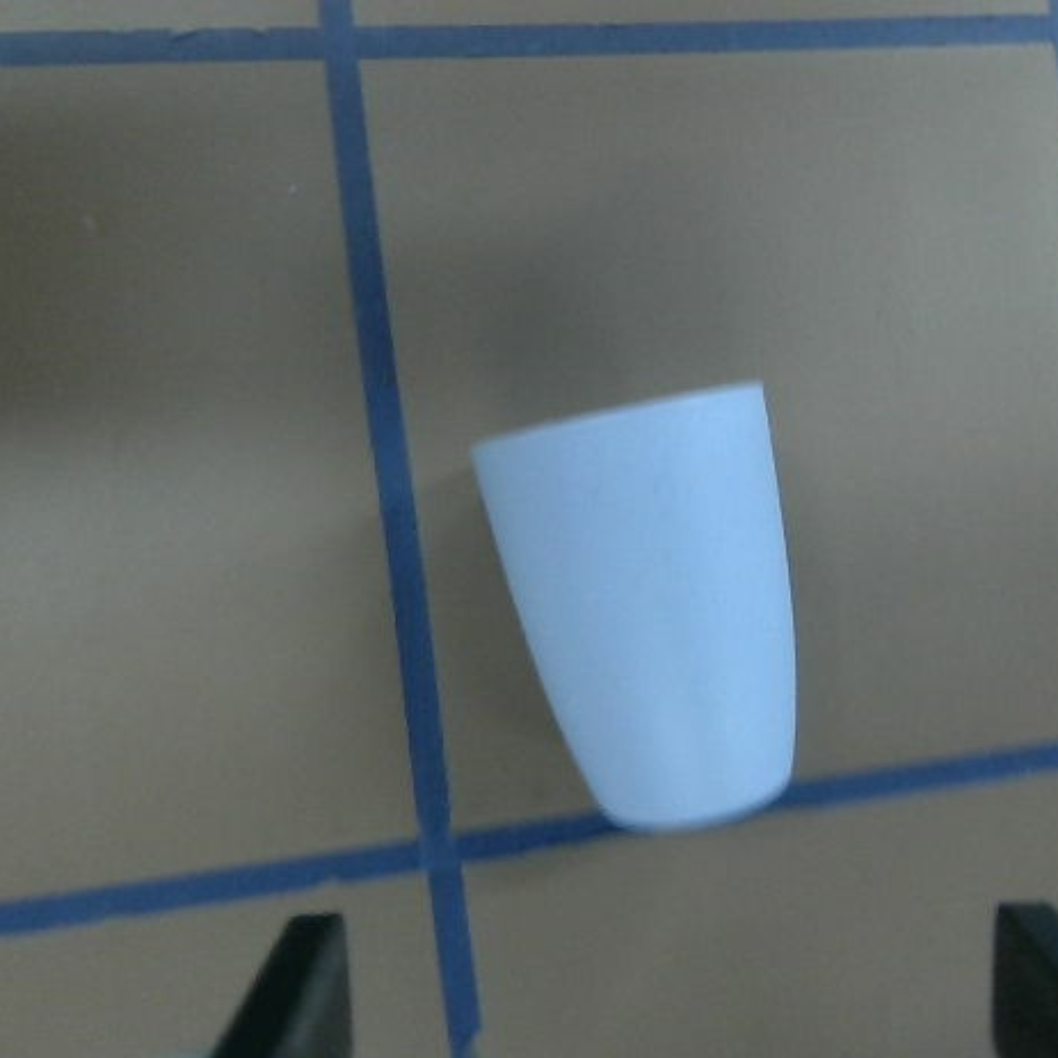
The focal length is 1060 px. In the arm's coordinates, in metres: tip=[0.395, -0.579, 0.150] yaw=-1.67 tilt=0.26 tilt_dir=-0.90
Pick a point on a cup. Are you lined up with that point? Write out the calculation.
Cup: pixel (634, 515)
Where the gripper would land: (533, 796)
Offset right in the picture ~ 0.016 m
Offset up in the picture ~ 0.074 m
Picture right, in the arm's axes = (cos(yaw), sin(yaw)) = (cos(-1.67), sin(-1.67)) = (-0.099, -0.995)
Picture up, in the arm's axes = (-sin(yaw), cos(yaw)) = (0.995, -0.099)
Move = offset right * picture right + offset up * picture up = 0.016 * (-0.099, -0.995) + 0.074 * (0.995, -0.099) = (0.072, -0.023) m
Goal = tip + move = (0.395, -0.579) + (0.072, -0.023) = (0.467, -0.602) m
Length of the move = sqrt(0.072**2 + (-0.023)**2) = 0.076 m
Lined up (within 0.02 m)? 0.076 >= 0.02, so no
